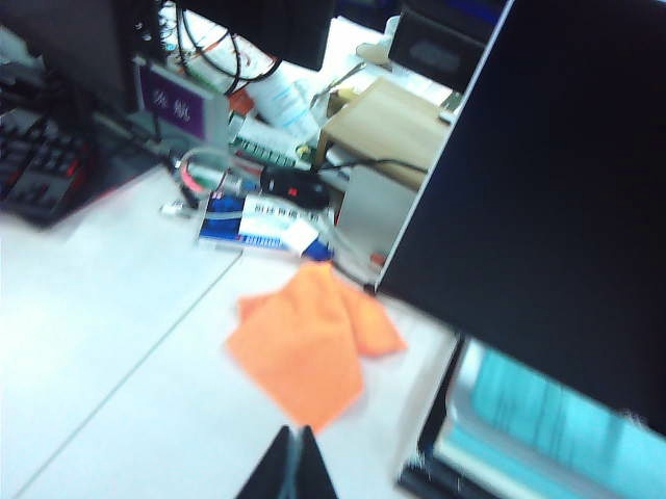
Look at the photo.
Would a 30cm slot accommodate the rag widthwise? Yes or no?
Yes.

